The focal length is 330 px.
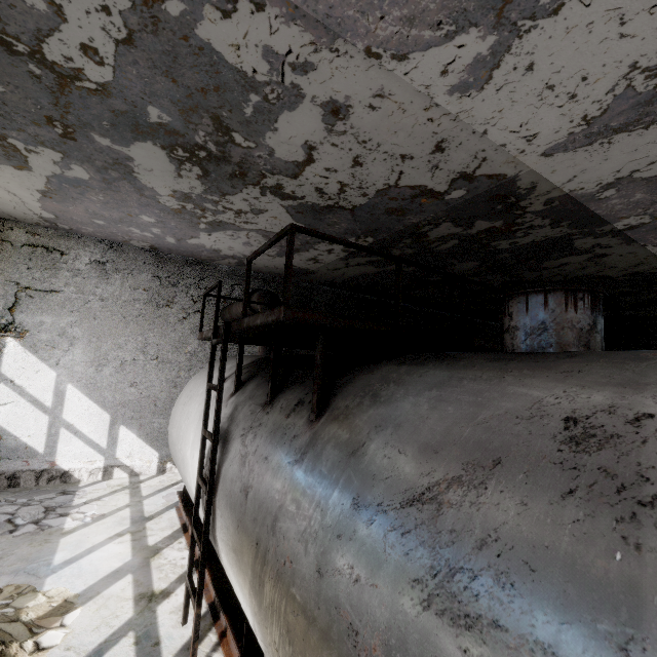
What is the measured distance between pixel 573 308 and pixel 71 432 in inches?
452

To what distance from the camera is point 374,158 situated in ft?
17.4

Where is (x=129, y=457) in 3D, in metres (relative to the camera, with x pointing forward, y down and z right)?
(9.70, 3.81, -5.87)

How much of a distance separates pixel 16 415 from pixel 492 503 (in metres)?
11.3

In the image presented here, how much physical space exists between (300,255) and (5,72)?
6826mm

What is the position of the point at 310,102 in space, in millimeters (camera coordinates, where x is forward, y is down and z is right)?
(4258, -2934, -233)

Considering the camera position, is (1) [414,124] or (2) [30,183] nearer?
(1) [414,124]

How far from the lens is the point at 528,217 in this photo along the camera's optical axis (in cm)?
688

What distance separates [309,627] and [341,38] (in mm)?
4994

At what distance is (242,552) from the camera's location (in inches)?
115

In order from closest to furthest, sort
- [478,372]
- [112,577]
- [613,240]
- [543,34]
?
[478,372], [543,34], [112,577], [613,240]

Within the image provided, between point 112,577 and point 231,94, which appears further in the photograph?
point 112,577

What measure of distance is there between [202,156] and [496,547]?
6304 millimetres

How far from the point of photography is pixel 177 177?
620 cm

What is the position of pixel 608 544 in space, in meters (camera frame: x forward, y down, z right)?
(1.09, 0.72, 0.93)

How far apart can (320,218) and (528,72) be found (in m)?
4.55

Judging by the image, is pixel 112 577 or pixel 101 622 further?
pixel 112 577

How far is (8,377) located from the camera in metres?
8.46

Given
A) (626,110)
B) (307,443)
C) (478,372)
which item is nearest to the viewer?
(478,372)

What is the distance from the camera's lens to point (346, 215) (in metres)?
7.29

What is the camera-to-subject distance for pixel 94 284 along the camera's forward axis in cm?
956

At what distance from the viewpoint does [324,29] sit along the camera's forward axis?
3332 millimetres

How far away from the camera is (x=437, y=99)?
409cm
